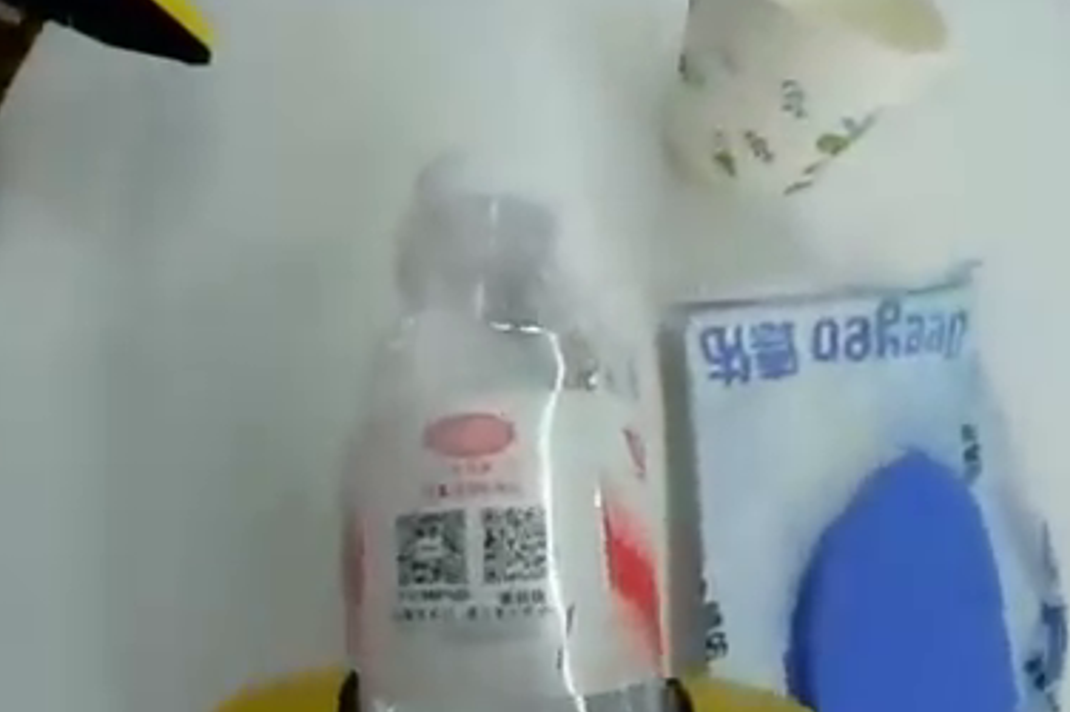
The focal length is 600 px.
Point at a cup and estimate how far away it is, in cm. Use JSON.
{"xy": [812, 35], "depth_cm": 10.0}
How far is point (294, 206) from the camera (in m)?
0.169
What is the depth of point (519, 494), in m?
0.090
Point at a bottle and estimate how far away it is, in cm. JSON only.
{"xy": [502, 542], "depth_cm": 8.7}
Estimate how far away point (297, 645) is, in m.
0.133
